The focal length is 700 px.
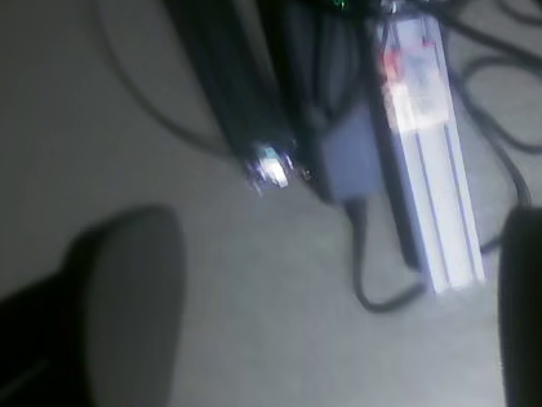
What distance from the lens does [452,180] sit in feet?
2.24

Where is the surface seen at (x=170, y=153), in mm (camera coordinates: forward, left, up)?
(710, 93, 46)

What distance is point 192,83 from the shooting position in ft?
2.25

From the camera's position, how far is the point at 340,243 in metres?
0.76

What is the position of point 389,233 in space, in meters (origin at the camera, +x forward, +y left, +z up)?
(0.751, -0.129, -0.032)

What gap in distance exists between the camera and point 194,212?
730 mm

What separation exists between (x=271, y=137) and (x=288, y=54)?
7.9cm

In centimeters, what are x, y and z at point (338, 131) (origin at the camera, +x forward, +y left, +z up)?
(68.5, -6.7, 6.8)

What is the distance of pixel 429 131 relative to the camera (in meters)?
0.67

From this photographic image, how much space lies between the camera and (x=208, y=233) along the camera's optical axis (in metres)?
0.74

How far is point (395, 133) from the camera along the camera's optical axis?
2.197 ft

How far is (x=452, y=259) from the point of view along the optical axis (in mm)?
716

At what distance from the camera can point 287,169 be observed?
0.71 meters
